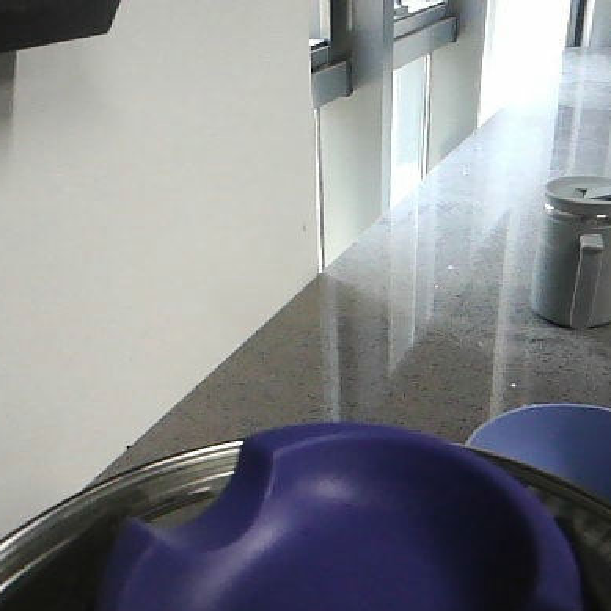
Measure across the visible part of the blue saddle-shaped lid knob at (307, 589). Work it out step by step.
True size ≈ 5.6 cm
Edge pixels: (101, 589), (580, 589)
Size in pixels = 580 - 101 = 479 px
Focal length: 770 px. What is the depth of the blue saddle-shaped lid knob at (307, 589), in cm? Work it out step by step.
Distance from the camera = focal length × true size / size in pixels = 770 × 5.6 / 479 = 9.0 cm
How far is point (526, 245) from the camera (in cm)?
93.2
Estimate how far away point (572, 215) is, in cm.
70.4
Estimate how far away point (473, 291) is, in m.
0.823
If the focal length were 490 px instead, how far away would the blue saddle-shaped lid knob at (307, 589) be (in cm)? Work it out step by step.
Distance from the camera = focal length × true size / size in pixels = 490 × 5.6 / 479 = 5.7 cm
